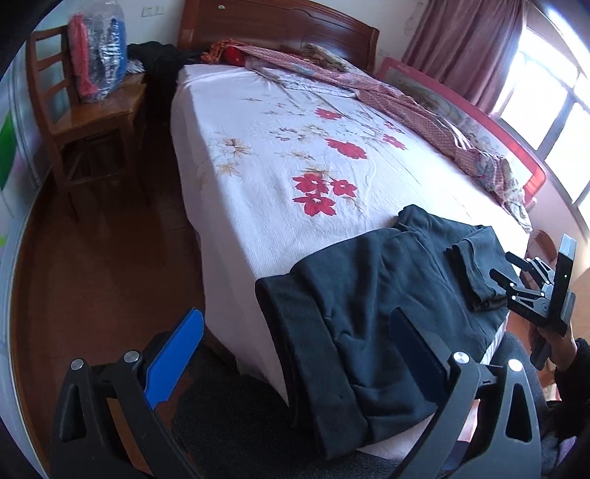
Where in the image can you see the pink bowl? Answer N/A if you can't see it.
N/A

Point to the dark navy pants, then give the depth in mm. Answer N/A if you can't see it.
x=372, y=306, 198 millimeters

